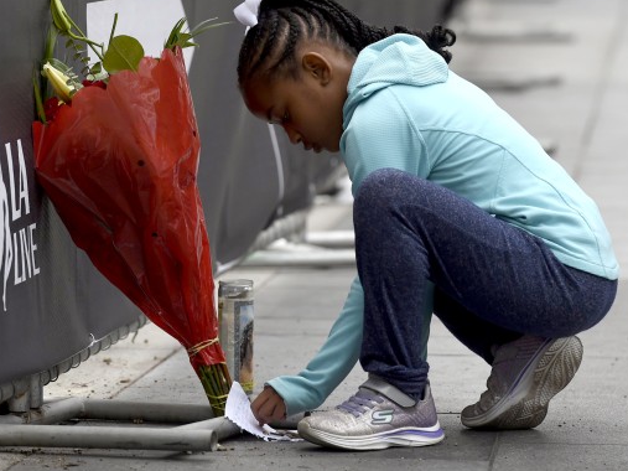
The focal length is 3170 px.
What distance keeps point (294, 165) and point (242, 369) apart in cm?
459

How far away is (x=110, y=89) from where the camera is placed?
6998 mm

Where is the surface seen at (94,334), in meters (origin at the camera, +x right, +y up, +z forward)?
(-0.57, -0.25, 8.19)

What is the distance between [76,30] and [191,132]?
0.44 meters

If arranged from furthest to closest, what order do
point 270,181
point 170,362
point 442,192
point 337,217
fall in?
1. point 337,217
2. point 270,181
3. point 170,362
4. point 442,192

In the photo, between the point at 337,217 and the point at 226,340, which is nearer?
the point at 226,340

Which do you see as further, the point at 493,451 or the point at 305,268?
the point at 305,268

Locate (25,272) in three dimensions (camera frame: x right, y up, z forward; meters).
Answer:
(-0.65, -0.08, 7.17)

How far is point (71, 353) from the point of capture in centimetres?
784

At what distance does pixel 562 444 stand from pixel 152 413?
1.08m

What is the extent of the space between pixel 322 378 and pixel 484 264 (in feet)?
1.89

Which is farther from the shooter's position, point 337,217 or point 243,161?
point 337,217

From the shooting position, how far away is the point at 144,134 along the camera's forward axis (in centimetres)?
705

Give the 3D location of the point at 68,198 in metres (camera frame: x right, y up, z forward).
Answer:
(-0.56, 0.08, 7.23)

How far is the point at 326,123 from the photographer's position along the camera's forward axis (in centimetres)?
734

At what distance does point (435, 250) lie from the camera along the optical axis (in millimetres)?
7050

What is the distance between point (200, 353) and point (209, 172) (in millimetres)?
2639

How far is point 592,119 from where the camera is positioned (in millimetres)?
19810

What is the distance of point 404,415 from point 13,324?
3.02ft

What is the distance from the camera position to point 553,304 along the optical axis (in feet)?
23.6

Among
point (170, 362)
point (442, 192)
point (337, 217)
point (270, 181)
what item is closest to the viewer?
point (442, 192)

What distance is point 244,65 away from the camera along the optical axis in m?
7.36

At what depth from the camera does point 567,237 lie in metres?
7.24
